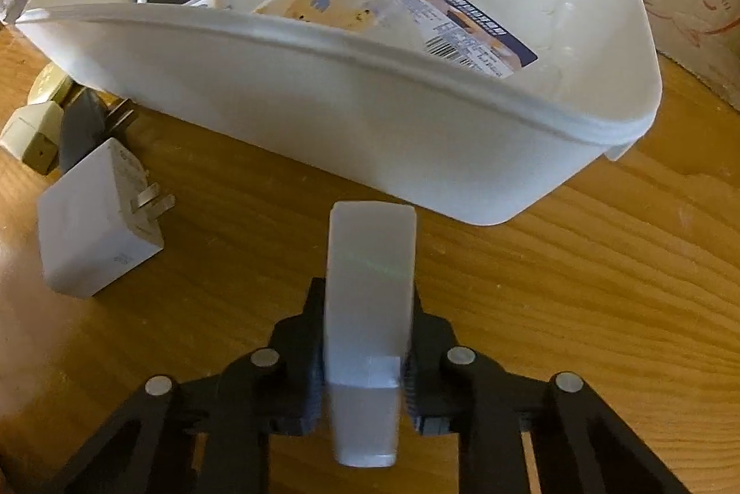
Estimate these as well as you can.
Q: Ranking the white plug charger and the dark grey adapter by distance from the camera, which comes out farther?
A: the dark grey adapter
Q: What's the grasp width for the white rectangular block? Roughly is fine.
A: That'd be about 22 mm.
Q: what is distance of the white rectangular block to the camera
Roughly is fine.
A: That's 85 mm.
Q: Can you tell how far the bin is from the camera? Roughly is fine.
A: It's 87 mm away.
